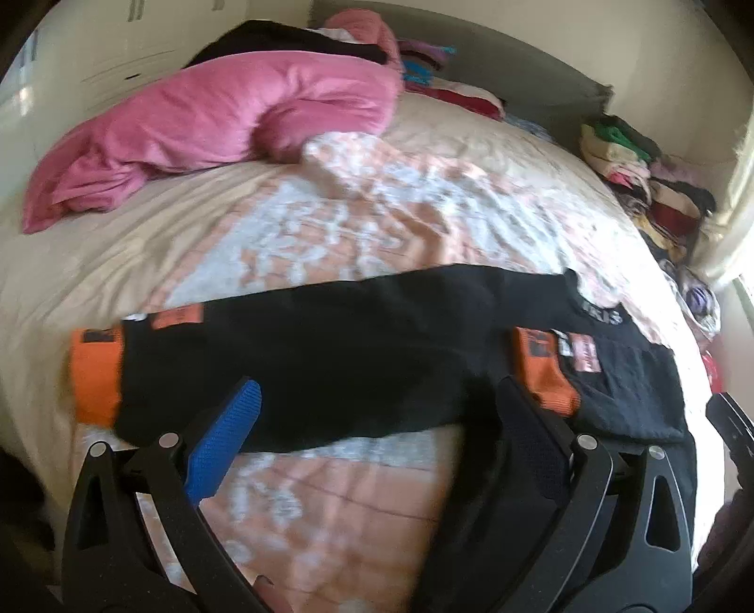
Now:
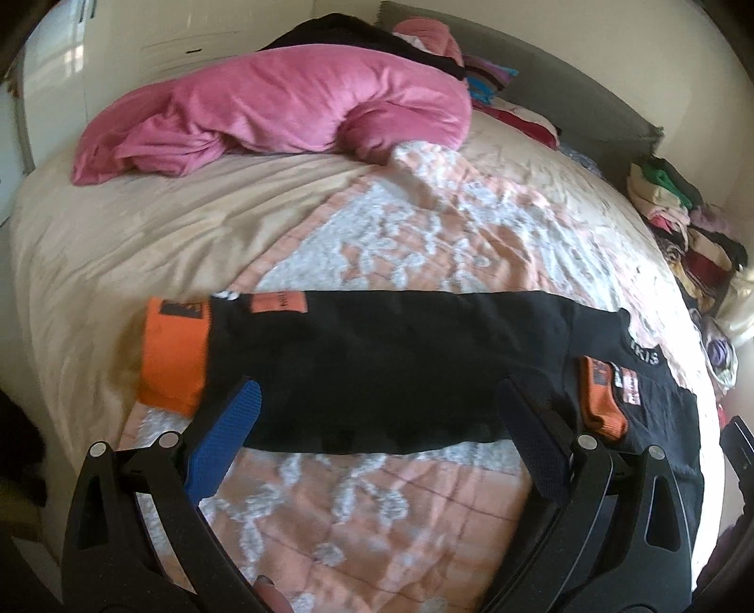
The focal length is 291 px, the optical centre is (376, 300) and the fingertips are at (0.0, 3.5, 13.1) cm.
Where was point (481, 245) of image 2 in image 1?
[391, 226]
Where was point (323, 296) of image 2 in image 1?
[218, 305]
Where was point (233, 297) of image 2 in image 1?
[140, 318]
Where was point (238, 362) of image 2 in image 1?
[148, 377]
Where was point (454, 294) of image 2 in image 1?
[351, 281]
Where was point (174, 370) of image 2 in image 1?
[97, 390]
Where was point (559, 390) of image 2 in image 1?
[477, 370]
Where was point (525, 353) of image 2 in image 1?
[435, 333]
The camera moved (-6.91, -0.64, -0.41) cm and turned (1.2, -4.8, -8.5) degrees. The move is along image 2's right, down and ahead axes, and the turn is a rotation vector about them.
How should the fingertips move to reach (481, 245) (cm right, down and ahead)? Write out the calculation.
Same point in image 1: (391, 226)
Lens distortion: too large to triangulate
Estimated depth ≈ 32.5 cm
Right of the camera ≈ 12.5 cm
Down from the camera ≈ -6.5 cm
From the fingertips = (right, down, depth) − fingertips = (12.5, -6.5, 32.5) − (0.0, 3.5, 13.1) = (12.5, -10.0, 19.4) cm
Between the fingers? no
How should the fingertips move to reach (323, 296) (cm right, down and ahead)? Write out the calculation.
Same point in image 1: (218, 305)
Lens distortion: too large to triangulate
Estimated depth ≈ 23.1 cm
Right of the camera = (x − centre x) × depth ÷ focal length = (323 − 376) × 23.1 ÷ 291 = -4.2 cm
Down from the camera = (y − centre y) × depth ÷ focal length = (296 − 300) × 23.1 ÷ 291 = -0.3 cm
From the fingertips = (right, down, depth) − fingertips = (-4.2, -0.3, 23.1) − (0.0, 3.5, 13.1) = (-4.2, -3.8, 10.0) cm
Between the fingers? no
